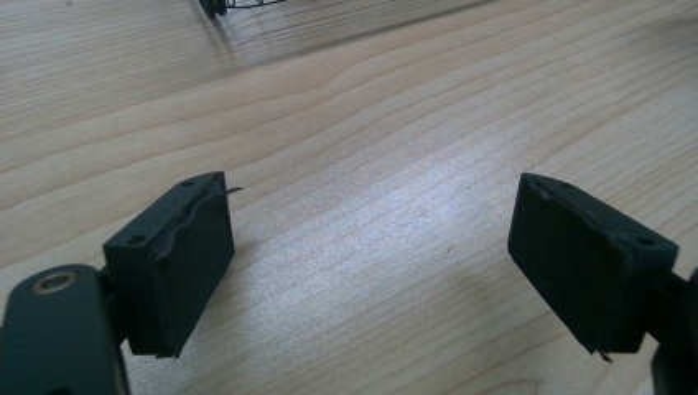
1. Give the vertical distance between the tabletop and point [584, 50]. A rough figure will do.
about 0 centimeters
